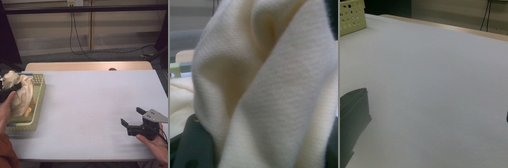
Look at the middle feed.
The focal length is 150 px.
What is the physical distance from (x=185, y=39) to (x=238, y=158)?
1520mm

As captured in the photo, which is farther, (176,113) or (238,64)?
(176,113)

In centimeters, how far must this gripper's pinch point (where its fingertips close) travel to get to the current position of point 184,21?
132.1

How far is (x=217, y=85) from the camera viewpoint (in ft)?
0.216

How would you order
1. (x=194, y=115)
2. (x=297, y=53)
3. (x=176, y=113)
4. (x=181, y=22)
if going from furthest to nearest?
1. (x=181, y=22)
2. (x=176, y=113)
3. (x=194, y=115)
4. (x=297, y=53)

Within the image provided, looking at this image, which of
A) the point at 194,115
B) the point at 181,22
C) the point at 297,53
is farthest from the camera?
the point at 181,22

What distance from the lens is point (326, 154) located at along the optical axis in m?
0.063

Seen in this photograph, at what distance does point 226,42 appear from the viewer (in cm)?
6.0

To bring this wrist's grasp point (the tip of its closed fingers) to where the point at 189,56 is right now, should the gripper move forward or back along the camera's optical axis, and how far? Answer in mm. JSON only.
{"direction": "forward", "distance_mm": 283}

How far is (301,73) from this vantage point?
0.050 metres

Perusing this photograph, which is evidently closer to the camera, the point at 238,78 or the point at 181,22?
the point at 238,78

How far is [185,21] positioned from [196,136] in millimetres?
1358

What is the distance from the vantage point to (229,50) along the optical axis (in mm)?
61

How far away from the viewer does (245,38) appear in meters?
0.062

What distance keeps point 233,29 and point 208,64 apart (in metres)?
0.018

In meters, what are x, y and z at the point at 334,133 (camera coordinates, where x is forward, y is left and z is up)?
(0.069, -0.035, -0.022)

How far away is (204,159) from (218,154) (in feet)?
0.044

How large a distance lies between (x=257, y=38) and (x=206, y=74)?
2.6cm

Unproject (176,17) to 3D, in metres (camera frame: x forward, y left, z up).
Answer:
(1.145, 0.611, 0.529)

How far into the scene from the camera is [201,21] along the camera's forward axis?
4.079 ft

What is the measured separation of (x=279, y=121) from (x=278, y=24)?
3.4 cm

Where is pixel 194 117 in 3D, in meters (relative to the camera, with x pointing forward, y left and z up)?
(0.077, 0.031, -0.018)

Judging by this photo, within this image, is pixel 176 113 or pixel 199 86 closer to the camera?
pixel 199 86

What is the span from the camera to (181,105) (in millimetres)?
112

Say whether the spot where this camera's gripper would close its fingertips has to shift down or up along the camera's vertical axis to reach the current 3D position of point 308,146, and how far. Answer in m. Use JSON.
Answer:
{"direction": "down", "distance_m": 0.017}

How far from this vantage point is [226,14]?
60mm

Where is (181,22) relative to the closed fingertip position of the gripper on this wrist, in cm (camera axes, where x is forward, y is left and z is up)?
(107.3, 59.1, 50.8)
